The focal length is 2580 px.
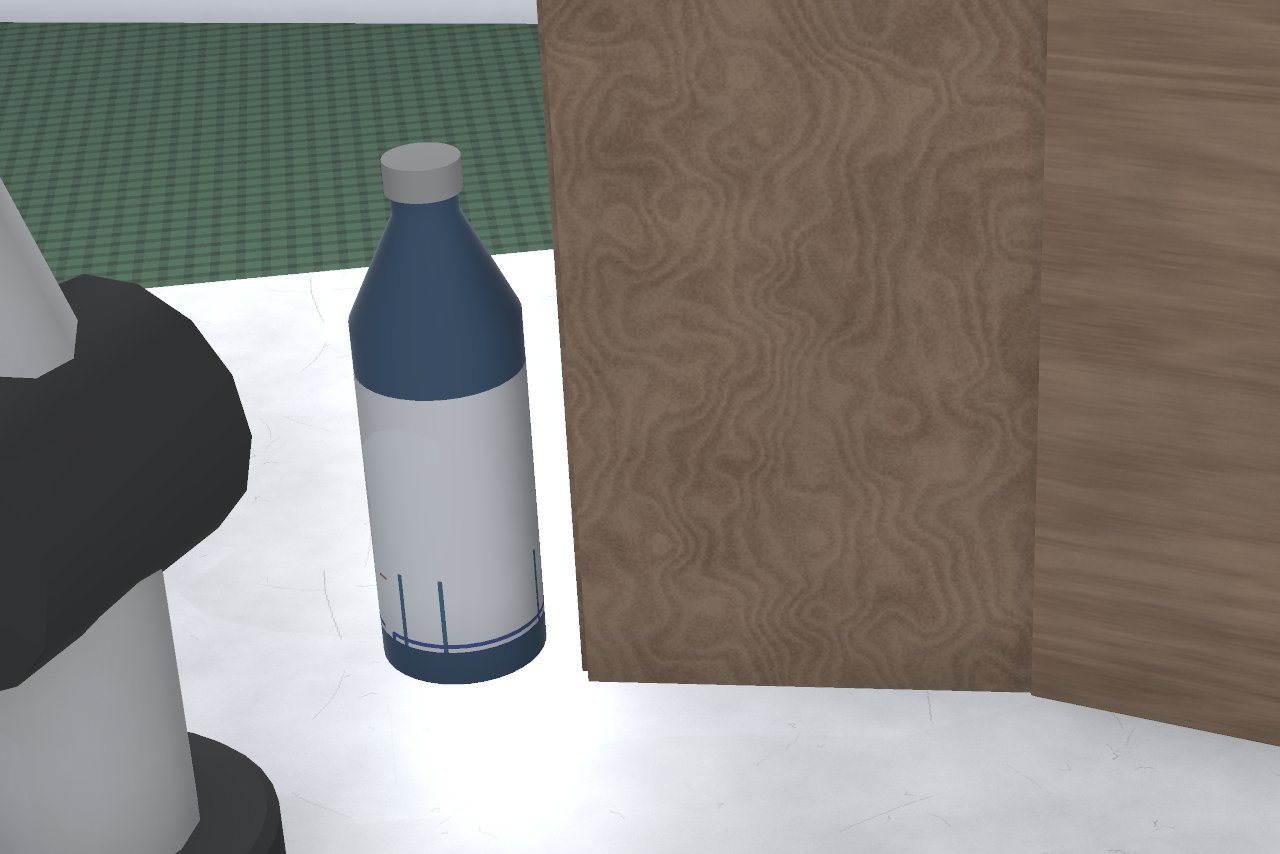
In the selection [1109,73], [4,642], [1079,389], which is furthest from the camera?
[1079,389]

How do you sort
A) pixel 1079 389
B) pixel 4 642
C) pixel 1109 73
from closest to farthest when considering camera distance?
pixel 4 642 → pixel 1109 73 → pixel 1079 389

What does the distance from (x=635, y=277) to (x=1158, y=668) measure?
0.806ft

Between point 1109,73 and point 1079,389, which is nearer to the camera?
point 1109,73

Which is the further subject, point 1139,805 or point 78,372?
point 1139,805

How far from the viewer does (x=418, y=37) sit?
3946 mm

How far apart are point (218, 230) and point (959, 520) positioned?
242.1cm

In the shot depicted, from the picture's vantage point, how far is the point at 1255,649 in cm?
94.7

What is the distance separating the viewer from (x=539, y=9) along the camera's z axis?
910 millimetres

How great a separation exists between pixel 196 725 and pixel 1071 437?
0.358 m

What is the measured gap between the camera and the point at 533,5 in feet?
13.011

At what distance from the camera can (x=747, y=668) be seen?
1.016 meters

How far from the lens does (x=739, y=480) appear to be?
0.978 m

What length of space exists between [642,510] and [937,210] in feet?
0.549

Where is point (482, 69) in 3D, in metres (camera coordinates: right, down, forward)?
(-0.232, -0.527, 3.798)

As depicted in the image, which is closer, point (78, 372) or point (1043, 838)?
point (78, 372)

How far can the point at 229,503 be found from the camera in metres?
0.861

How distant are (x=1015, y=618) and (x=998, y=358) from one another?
0.111m

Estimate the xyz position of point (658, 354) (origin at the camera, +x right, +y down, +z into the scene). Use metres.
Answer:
(0.007, -0.027, 0.958)

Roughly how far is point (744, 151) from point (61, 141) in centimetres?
283.8

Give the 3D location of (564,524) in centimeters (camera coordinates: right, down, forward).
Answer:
(-3.4, 4.3, 114.4)

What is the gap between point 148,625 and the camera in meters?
0.842

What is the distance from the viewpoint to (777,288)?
3.084 feet
